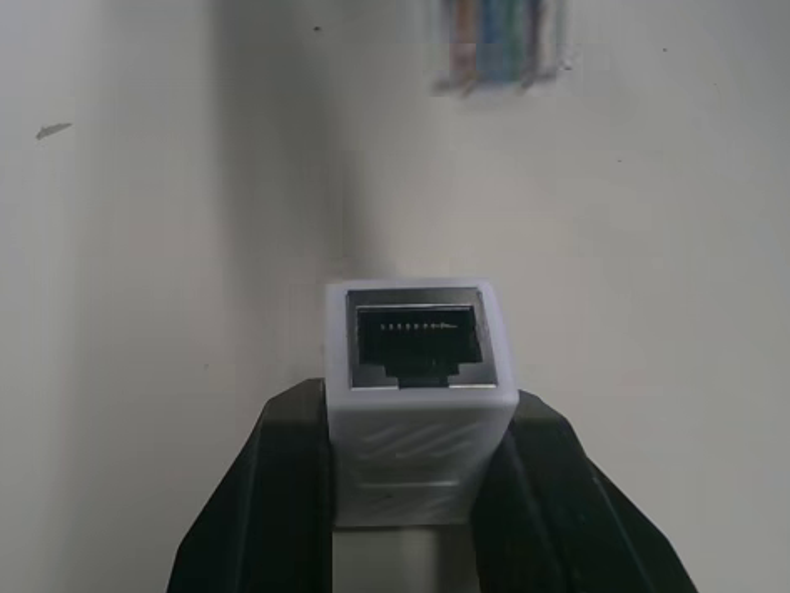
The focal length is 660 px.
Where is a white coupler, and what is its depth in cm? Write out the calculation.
Pixel: (415, 395)
Opposite edges: (328, 405), (519, 400)
Size in pixels = sqrt((519 - 328)^2 + (405 - 400)^2) = 191 px
True size ≈ 2.1 cm
Depth = focal length * true size / size in pixels = 660 * 2.1 / 191 = 7.3 cm
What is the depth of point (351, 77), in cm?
13.8
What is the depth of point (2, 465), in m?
0.10
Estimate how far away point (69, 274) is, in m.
0.12
